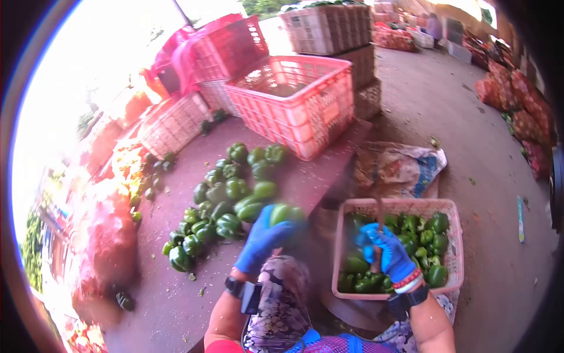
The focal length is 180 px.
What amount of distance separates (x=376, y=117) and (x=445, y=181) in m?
0.738

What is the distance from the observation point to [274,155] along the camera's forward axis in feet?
2.216

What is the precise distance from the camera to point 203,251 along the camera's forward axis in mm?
596

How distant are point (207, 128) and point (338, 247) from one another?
3.292 feet

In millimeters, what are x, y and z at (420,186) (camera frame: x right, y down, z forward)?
(772, -14, 853)

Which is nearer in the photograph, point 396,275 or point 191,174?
point 396,275

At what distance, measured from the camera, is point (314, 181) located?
637mm

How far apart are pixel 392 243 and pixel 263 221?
0.902 ft

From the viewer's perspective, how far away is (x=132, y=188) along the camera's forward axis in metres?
0.904

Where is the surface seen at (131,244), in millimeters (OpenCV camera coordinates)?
(-809, 289, 642)

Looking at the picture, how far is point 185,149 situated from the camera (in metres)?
1.021

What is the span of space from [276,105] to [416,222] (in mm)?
703

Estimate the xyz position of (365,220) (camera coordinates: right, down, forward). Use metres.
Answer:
(0.309, 0.126, 0.673)

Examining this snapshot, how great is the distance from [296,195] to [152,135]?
947 millimetres

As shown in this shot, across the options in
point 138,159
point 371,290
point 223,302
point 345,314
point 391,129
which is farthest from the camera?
point 391,129

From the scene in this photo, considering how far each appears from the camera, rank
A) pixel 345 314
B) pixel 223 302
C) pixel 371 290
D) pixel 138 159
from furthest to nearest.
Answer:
pixel 138 159
pixel 345 314
pixel 371 290
pixel 223 302

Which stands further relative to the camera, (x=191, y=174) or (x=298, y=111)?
(x=191, y=174)

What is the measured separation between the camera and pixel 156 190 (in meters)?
0.885

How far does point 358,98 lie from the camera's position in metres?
1.067

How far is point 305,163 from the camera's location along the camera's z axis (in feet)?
2.301

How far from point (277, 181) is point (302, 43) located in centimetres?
78.6

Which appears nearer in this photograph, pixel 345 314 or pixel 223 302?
pixel 223 302

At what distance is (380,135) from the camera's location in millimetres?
1174
